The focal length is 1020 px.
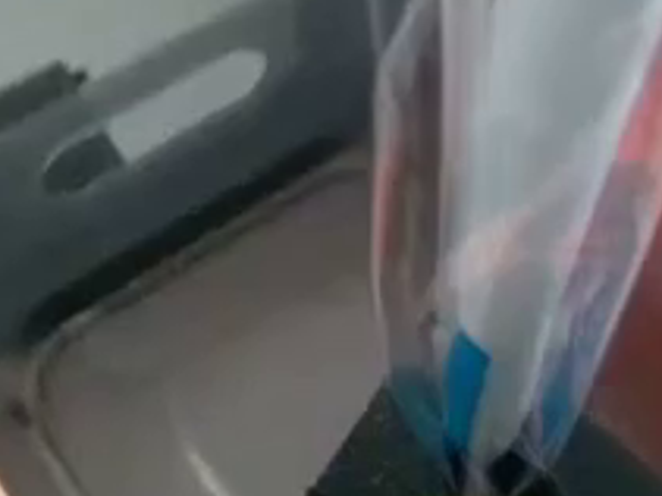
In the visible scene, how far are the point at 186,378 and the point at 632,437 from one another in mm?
116

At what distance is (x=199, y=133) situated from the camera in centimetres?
23.6

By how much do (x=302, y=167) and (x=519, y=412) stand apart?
0.196 meters

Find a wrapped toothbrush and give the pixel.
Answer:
[622, 32]

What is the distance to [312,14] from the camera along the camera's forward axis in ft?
0.731

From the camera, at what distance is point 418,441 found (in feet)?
0.288

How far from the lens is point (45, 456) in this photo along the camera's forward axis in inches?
10.11

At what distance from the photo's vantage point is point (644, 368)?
9.55 inches

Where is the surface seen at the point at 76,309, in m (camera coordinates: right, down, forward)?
(-0.066, 0.016, 0.267)

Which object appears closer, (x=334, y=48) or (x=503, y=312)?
(x=503, y=312)

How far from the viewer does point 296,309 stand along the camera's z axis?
0.906 feet

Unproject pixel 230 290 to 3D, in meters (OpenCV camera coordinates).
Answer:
(-0.027, 0.011, 0.278)

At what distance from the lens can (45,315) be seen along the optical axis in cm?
25.9

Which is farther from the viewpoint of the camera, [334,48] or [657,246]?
[334,48]

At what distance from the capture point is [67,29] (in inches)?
52.19

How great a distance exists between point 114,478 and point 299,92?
106 millimetres

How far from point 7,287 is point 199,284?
0.056 meters
